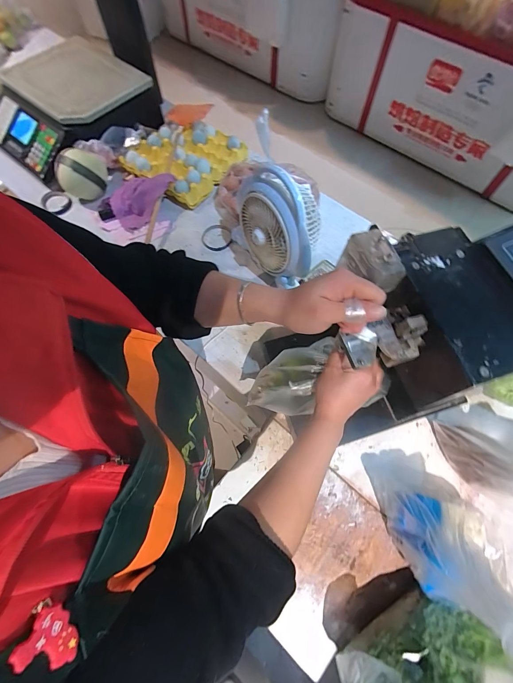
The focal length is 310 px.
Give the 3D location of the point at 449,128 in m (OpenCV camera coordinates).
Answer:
(1.094, -1.207, 1.734)

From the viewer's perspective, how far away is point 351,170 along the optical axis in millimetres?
2103

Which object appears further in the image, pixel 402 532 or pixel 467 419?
pixel 467 419

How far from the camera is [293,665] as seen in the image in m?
0.485

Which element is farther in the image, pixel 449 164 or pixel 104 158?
pixel 449 164

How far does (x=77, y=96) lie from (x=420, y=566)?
4.286 ft

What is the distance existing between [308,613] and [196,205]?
957 mm

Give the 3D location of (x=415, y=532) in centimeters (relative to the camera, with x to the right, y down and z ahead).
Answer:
(25.8, 31.1, 49.9)

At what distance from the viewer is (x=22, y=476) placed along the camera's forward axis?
200 mm

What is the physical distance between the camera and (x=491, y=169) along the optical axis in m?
1.709

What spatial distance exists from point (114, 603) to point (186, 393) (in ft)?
0.645

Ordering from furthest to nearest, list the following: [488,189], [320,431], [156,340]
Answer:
[488,189]
[320,431]
[156,340]

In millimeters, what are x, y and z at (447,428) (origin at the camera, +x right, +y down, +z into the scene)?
(372, 171, 597)

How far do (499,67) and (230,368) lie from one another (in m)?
1.886

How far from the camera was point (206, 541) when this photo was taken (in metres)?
0.286

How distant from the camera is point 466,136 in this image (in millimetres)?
1703

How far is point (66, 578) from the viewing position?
0.181m

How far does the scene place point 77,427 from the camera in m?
0.215

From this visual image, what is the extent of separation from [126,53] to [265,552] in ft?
4.298

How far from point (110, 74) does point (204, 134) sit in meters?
0.282

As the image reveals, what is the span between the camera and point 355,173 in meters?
2.101

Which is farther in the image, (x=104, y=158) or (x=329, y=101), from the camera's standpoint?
(x=329, y=101)

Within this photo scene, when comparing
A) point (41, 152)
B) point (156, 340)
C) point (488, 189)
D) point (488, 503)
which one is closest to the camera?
point (156, 340)
